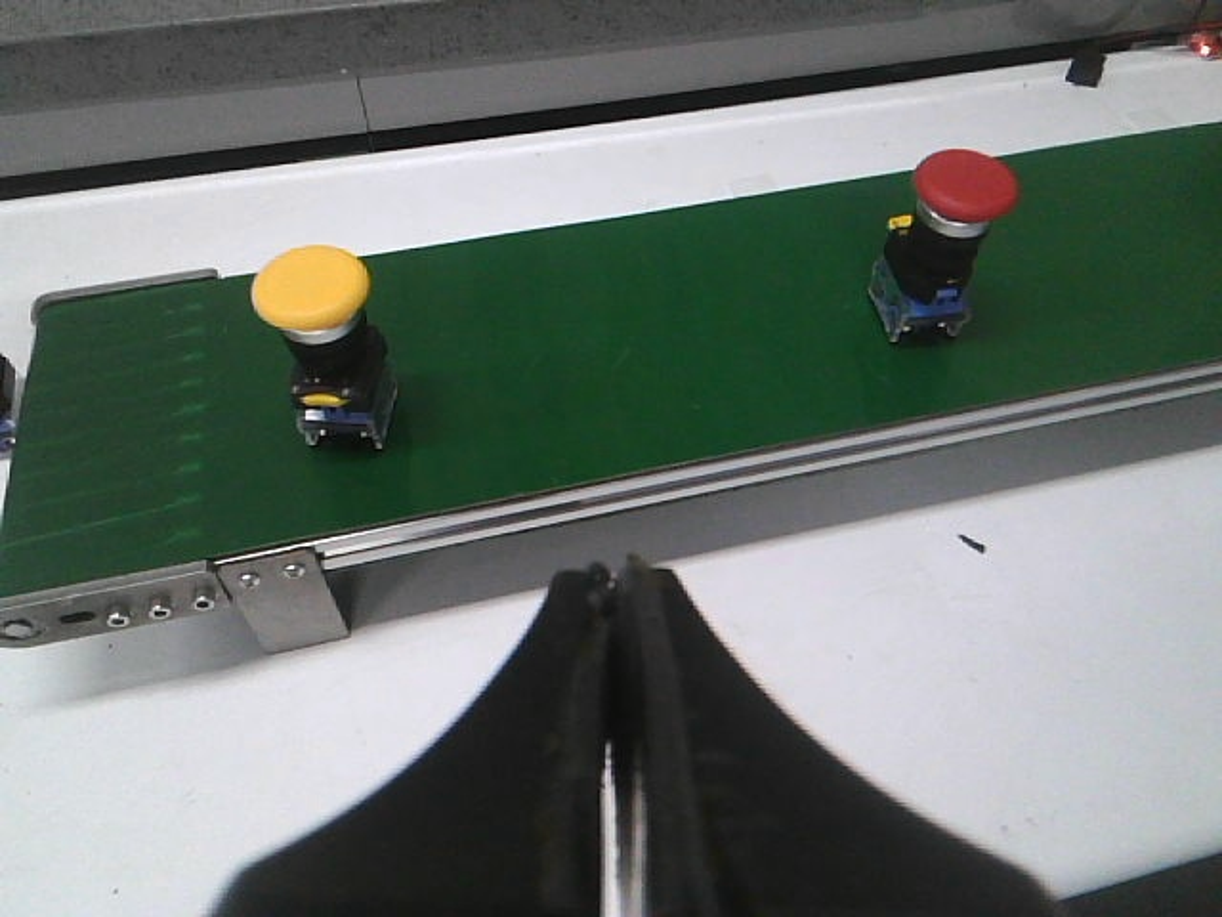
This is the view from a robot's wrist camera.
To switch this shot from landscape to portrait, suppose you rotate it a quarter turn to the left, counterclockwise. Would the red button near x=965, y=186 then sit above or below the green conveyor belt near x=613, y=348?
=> Above.
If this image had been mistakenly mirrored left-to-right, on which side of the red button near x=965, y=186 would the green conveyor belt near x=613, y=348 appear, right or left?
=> Right.
